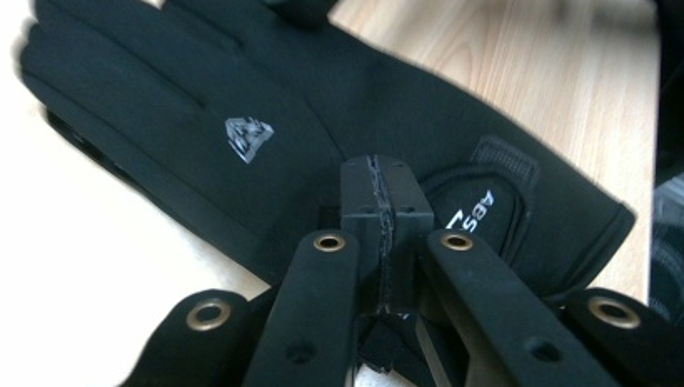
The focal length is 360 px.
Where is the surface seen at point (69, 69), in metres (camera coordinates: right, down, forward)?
(-0.094, -0.043, 0.123)

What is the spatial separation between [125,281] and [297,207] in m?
0.065

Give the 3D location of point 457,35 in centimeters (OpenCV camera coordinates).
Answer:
(7.0, -9.6, 21.7)

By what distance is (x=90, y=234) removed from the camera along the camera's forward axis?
0.127 meters

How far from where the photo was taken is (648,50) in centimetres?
24.8

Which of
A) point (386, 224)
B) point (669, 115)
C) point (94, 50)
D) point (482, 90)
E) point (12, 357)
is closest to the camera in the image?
point (386, 224)

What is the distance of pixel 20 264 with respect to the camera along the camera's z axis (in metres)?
0.118

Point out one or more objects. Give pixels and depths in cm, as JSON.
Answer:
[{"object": "top glove", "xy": [242, 99], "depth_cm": 12.8}]

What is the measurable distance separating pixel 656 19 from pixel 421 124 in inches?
10.62

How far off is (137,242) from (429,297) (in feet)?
0.348

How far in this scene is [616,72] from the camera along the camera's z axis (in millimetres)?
231

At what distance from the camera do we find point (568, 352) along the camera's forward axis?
4.6cm

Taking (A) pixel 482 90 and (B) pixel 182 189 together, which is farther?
(A) pixel 482 90

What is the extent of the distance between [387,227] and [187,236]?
0.086 m

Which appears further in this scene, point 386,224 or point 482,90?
point 482,90

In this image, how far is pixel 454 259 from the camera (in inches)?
2.66

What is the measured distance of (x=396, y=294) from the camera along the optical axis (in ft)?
0.272

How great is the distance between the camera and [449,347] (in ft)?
0.222
